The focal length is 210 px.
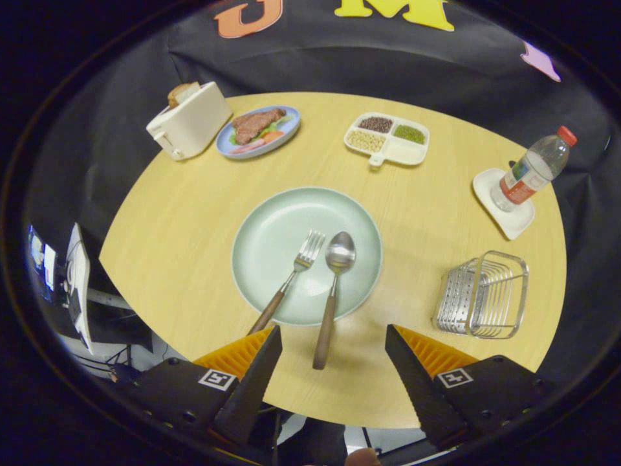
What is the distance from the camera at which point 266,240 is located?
28.7 cm

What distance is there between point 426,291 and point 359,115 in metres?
0.449

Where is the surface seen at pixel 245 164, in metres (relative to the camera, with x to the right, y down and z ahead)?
(-0.132, -0.153, 0.380)

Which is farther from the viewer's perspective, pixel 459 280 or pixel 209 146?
pixel 209 146

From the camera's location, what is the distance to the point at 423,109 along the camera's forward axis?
409 mm

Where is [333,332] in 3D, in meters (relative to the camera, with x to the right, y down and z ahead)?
(0.024, 0.136, 0.222)

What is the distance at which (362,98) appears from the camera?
0.458 meters

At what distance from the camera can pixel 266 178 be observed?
351 mm

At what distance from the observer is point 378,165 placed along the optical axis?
0.305 metres

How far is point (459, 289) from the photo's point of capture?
0.195 m

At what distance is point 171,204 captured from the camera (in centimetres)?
37.2

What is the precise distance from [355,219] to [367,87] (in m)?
0.569

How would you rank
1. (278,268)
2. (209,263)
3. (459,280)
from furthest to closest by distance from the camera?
(209,263) > (278,268) > (459,280)

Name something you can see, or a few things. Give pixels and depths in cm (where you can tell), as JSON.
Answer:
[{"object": "spoon", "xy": [336, 272], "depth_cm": 24.7}, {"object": "fork", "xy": [297, 268], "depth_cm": 26.0}, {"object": "white toaster", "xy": [191, 120], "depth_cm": 33.0}, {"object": "monitor stand", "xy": [77, 285]}, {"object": "wire cutlery holder", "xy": [483, 296]}, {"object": "pale green plate", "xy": [269, 232], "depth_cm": 29.1}]

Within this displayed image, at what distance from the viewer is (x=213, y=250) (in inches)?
11.94

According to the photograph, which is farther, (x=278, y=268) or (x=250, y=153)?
(x=250, y=153)

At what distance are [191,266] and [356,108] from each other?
0.538 m

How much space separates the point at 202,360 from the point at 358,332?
18.7 centimetres
